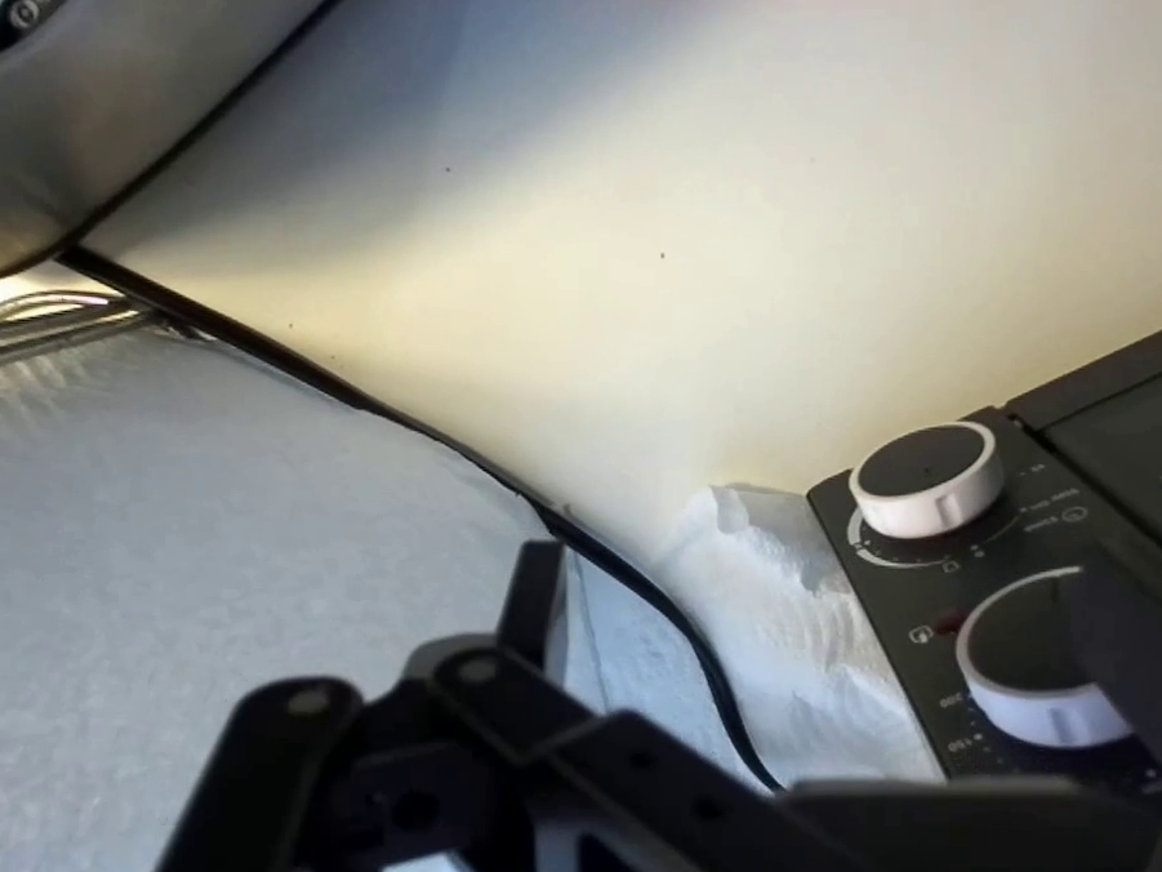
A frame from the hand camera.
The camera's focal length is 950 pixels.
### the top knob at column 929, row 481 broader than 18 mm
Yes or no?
yes

